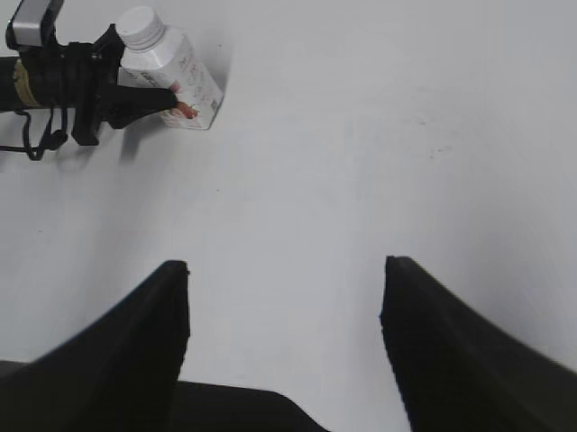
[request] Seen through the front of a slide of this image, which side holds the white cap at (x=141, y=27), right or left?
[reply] left
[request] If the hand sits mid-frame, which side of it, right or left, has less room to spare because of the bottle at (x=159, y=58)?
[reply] left
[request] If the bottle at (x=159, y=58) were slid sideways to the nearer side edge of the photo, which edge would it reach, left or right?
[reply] left
